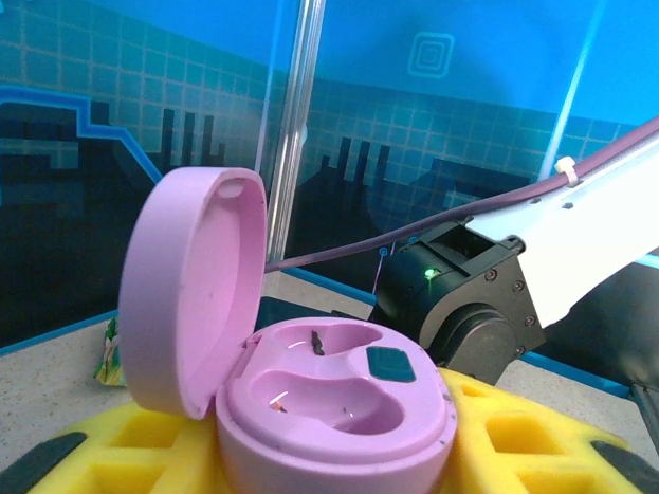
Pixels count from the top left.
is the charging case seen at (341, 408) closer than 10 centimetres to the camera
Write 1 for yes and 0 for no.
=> 1
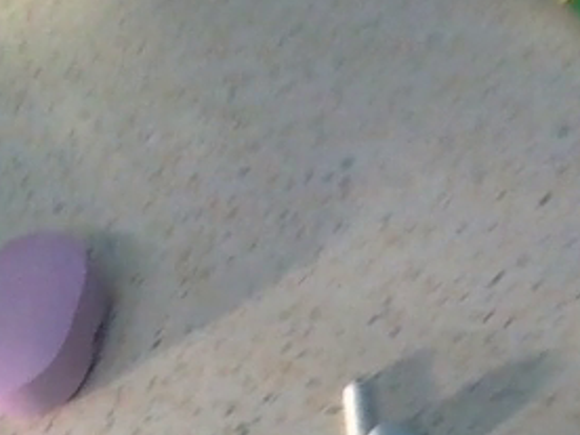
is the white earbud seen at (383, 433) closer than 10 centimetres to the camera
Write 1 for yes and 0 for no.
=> 0
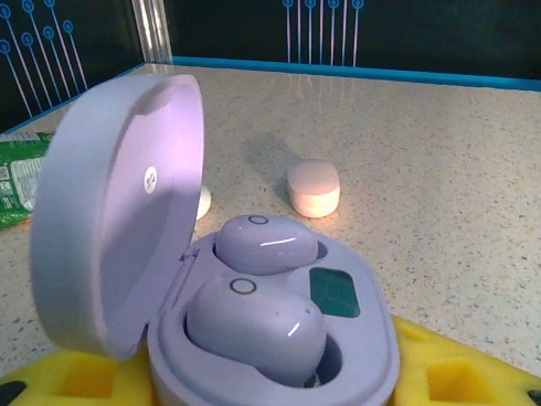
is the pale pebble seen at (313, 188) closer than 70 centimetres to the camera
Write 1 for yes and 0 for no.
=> 1
